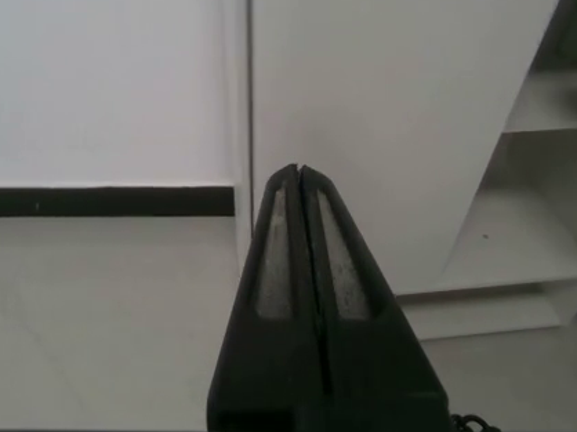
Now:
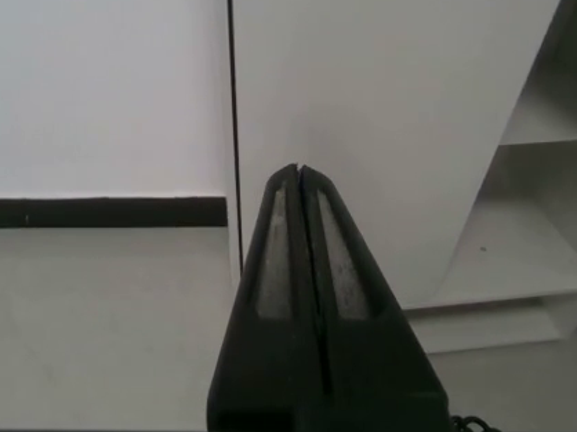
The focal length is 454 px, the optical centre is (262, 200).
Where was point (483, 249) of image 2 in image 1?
[485, 236]
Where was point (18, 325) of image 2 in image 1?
[29, 309]
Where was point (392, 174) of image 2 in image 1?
[397, 157]
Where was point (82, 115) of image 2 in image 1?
[92, 104]
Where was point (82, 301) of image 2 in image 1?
[91, 287]
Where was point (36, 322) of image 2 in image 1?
[47, 307]
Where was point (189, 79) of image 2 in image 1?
[198, 69]
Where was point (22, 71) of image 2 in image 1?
[35, 60]
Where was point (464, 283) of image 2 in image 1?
[466, 269]
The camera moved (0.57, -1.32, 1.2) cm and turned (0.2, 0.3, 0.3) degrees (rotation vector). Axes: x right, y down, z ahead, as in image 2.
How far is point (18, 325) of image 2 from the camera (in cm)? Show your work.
In image 1: (29, 309)
Lens distortion: small
With the camera's turn undone = (29, 309) rotated by (-0.2, -0.3, -0.3) degrees = (26, 312)
Parallax in y = 312 - 325 = -13 px
Pixels from centre = 312 - 200 = 112 px
Depth = (focal length · move down - pixels from centre · move ahead) / parallax = (454 · (-1.32) - 112 · 1.2) / (-13) = (-599.28 - 134.4) / (-13) = -733.68 / (-13) = 56.4 cm
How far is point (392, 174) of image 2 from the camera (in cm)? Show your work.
In image 1: (397, 157)
Lens distortion: small
With the camera's turn undone = (397, 157) rotated by (-0.2, -0.3, -0.3) degrees = (394, 158)
Parallax in y = 158 - 174 = -16 px
Pixels from centre = 158 - 200 = -42 px
Depth = (focal length · move down - pixels from centre · move ahead) / parallax = (454 · (-1.32) - (-42) · 1.2) / (-16) = (-599.28 - (-50.4)) / (-16) = -548.88 / (-16) = 34.3 cm
